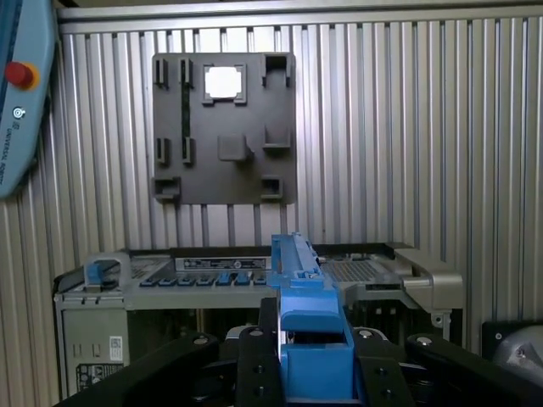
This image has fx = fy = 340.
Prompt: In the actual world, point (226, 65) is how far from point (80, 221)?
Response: 31.4 centimetres.

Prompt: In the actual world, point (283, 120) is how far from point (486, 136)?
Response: 30.1 centimetres.

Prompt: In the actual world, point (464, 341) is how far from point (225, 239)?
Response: 40.4 centimetres.

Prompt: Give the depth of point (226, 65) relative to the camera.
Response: 47.2 centimetres.

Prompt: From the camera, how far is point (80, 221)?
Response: 49.5 centimetres.

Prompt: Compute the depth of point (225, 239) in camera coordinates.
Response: 49.9 centimetres.

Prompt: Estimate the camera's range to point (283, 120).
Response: 48.1 centimetres.

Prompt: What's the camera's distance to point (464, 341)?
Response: 51.9 centimetres.

